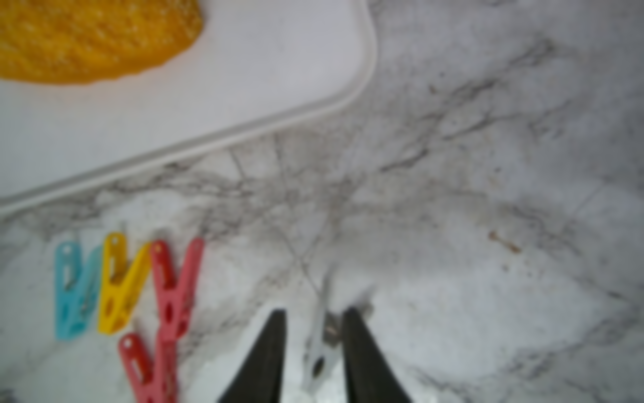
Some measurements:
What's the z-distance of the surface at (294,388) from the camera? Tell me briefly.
Close to 132 mm.

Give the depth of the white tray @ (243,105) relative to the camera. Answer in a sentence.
The white tray @ (243,105) sits about 147 mm away.

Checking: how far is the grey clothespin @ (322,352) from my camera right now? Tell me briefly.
Looks like 132 mm.

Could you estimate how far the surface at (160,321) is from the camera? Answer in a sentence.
It's about 133 mm away.

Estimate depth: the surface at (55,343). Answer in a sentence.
Its depth is about 151 mm.

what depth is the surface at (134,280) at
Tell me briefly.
Estimated at 140 mm.

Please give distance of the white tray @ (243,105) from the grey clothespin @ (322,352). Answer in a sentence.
That's roughly 150 mm.

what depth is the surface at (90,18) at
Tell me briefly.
123 mm from the camera.

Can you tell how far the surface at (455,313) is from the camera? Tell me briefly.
Looks like 127 mm.

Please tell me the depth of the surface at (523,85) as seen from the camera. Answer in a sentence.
I'd say 135 mm.

